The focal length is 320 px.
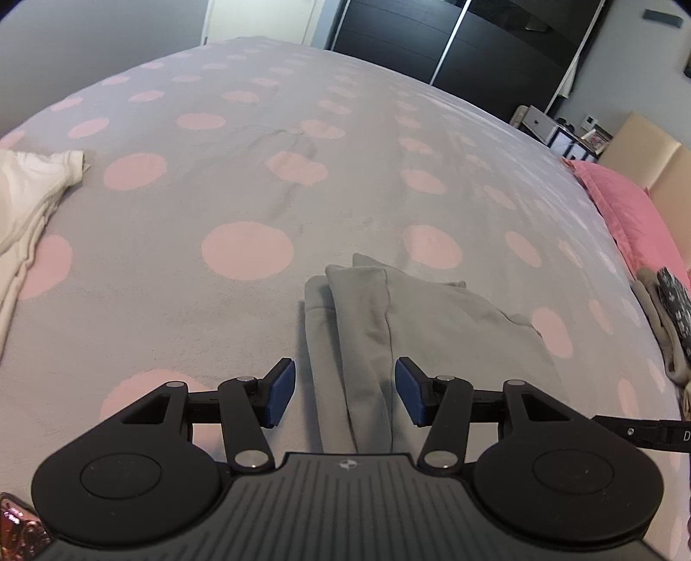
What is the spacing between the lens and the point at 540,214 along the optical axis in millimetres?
567

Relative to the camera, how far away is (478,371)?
20.3cm

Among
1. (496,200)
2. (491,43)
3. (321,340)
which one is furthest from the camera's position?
(491,43)

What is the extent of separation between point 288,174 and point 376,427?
0.284 m

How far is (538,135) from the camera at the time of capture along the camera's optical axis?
1.523 metres

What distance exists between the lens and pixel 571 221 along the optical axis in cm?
63.4

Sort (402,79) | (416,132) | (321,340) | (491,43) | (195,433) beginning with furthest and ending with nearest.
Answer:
(491,43), (402,79), (416,132), (321,340), (195,433)

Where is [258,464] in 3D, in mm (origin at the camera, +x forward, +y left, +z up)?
(58, 19, -36)

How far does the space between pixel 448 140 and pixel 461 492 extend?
0.736 m

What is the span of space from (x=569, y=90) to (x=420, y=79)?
122.4 cm

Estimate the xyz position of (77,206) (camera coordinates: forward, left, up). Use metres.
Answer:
(0.220, 0.258, 0.080)

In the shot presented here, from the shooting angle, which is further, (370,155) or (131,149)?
(370,155)

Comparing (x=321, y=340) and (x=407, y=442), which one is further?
(x=321, y=340)

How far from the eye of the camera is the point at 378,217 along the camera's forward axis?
0.339m

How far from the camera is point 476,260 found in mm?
351

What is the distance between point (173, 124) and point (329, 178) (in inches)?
9.38

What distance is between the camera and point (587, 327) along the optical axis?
1.181 ft

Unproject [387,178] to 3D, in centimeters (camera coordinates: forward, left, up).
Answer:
(41.0, -5.2, 14.9)

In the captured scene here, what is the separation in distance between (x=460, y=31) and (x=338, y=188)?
222.9 cm

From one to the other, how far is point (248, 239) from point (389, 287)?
12.3cm

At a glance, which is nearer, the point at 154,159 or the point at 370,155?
the point at 154,159

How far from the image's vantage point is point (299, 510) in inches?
1.84

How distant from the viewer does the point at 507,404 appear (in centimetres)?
8.1
